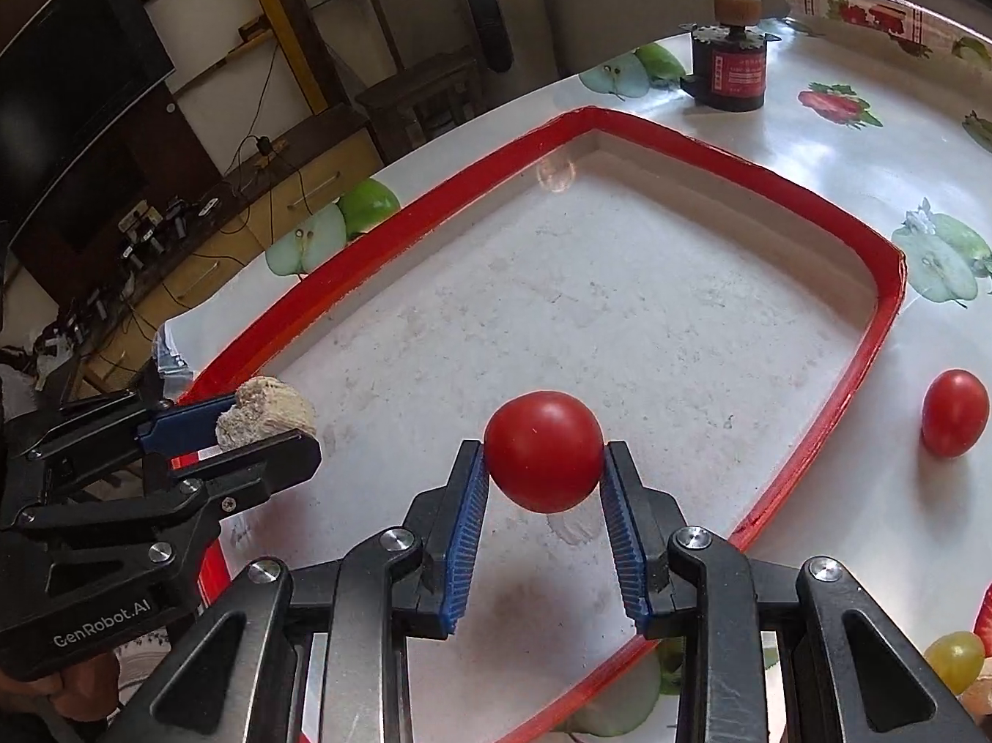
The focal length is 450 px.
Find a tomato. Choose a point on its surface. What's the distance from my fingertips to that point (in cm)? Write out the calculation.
Where the fingertips would meet: pixel (544, 462), depth ≈ 12.9 cm
Tomato: pixel (543, 451), depth ≈ 10.8 cm
Ahead = object depth - fingertip depth = 10.8 - 12.9 = -2.1 cm
Right of the fingertips ≈ 0.0 cm
Down from the fingertips ≈ -0.9 cm
Straight-line distance = √(ahead² + right² + down²) = √((-2.1)² + 0.0² + (-0.9)²) = 2.3 cm
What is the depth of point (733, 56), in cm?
25.0
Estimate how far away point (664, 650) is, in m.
0.115
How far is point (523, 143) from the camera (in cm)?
24.2
